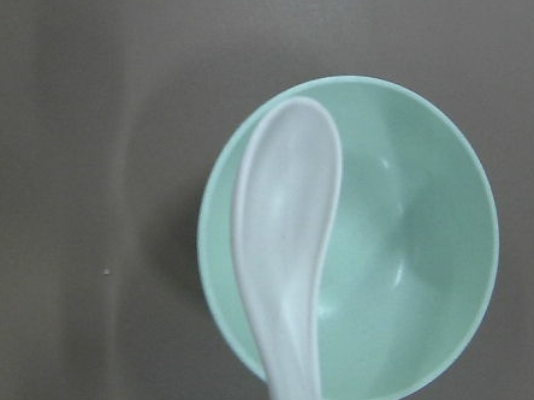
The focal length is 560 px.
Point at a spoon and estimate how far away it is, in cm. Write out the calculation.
Position in the image: (289, 178)
Endpoints: (233, 263), (321, 269)
Size in pixels = √((321 − 233)² + (269 − 263)²) = 88 px
True size ≈ 2.7 cm
Distance = focal length × true size ÷ size in pixels = 560 × 2.7 ÷ 88 = 17.2 cm
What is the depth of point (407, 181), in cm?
27.4
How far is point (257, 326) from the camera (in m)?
0.15
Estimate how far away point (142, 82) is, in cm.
26.8
